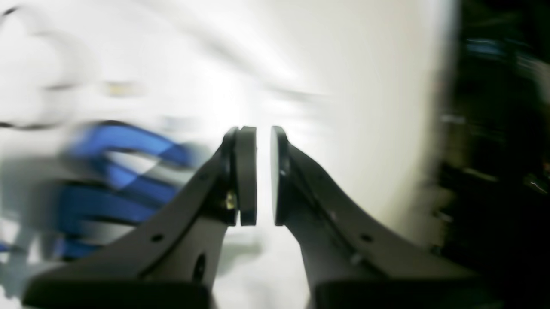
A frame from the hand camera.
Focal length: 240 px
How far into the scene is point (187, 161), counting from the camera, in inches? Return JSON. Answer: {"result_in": 6.1}
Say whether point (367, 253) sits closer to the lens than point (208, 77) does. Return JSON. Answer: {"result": true}
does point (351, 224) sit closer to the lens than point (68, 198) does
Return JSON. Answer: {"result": true}
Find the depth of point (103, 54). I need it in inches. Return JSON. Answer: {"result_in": 5.0}
